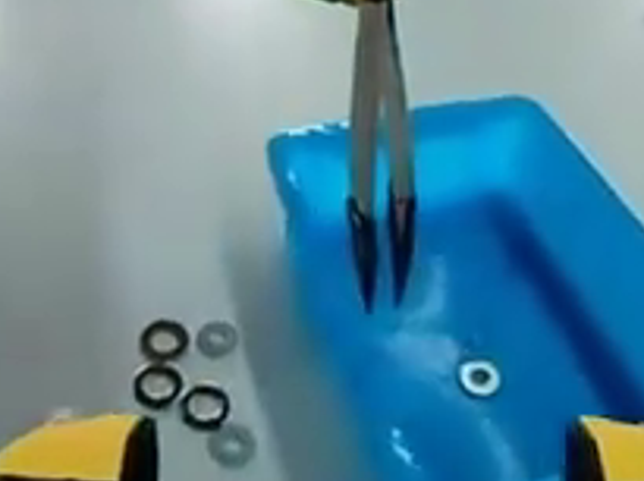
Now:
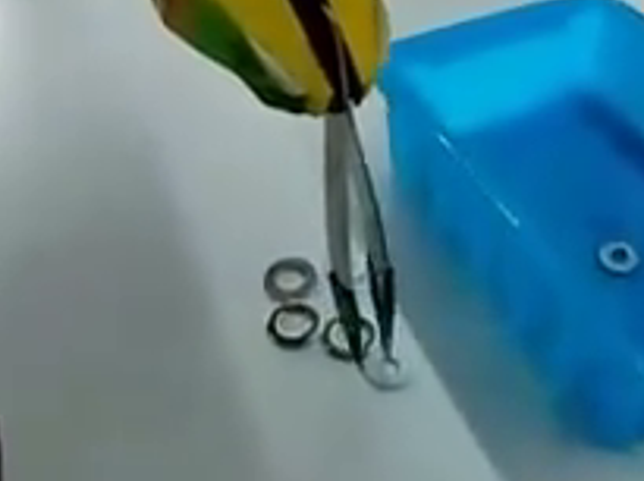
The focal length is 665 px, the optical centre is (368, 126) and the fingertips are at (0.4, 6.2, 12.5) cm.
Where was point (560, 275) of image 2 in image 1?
[415, 388]
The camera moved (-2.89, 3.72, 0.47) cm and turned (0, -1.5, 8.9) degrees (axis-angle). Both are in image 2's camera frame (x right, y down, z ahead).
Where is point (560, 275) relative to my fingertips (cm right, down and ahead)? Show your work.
Match in image 1: (415, 388)
Lens distortion: too large to triangulate
Depth by eye ≈ 16.7 cm
Right of the camera ≈ 5.1 cm
Down from the camera ≈ 3.9 cm
Offset = (right, down, depth) − fingertips = (5.1, 3.9, 16.7) − (0.4, 6.2, 12.5) = (4.7, -2.3, 4.2) cm
Between the fingers? no
